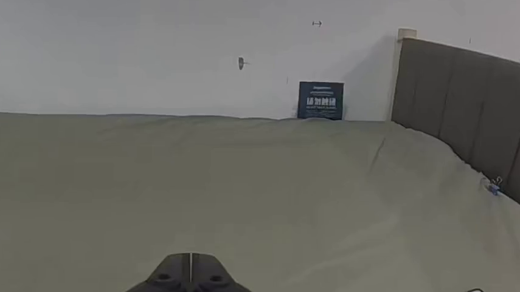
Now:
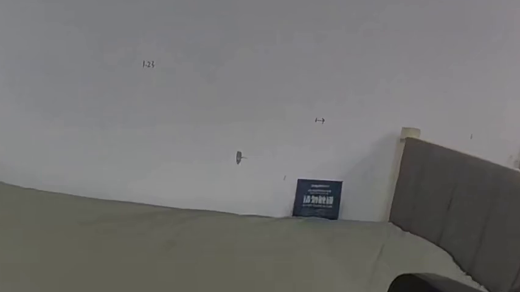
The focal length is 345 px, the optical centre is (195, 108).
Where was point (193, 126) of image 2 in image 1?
[194, 37]
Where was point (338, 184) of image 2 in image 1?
[339, 86]
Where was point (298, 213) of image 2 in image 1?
[302, 115]
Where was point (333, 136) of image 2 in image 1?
[331, 39]
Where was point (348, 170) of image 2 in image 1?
[349, 72]
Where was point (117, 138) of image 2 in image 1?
[122, 56]
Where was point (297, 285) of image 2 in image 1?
[301, 171]
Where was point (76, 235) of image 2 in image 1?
[92, 145]
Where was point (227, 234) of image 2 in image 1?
[234, 133]
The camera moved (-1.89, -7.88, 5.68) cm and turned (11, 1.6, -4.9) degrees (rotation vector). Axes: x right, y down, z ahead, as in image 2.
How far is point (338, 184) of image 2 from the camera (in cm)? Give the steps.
Match in image 1: (339, 86)
Lens distortion: too large to triangulate
Depth by eye ≈ 116.9 cm
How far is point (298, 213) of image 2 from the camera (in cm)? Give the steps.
Match in image 1: (302, 115)
Lens distortion: too large to triangulate
Depth by eye ≈ 116.7 cm
